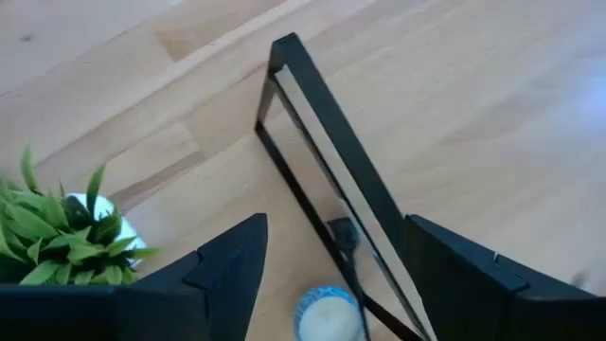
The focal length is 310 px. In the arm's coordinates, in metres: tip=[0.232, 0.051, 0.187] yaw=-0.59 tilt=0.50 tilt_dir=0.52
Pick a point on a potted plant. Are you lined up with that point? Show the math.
Potted plant: at (57, 227)
Where the gripper would land: (269, 211)
Gap right in the picture ≈ -0.130 m
Gap up in the picture ≈ -0.004 m
Picture right, in the arm's axes = (cos(yaw), sin(yaw)) = (cos(-0.59), sin(-0.59)) = (0.831, -0.556)
Picture up, in the arm's axes = (-sin(yaw), cos(yaw)) = (0.556, 0.831)
Move = gap right × picture right + gap up × picture up = -0.130 × (0.831, -0.556) + (-0.004) × (0.556, 0.831) = (-0.110, 0.069) m
Goal = tip + move = (0.232, 0.051) + (-0.110, 0.069) = (0.122, 0.120) m
Distance to move = √((-0.110)² + 0.069²) = 0.130 m
Lined up (within 0.02 m)? 0.130 ≥ 0.02, so no
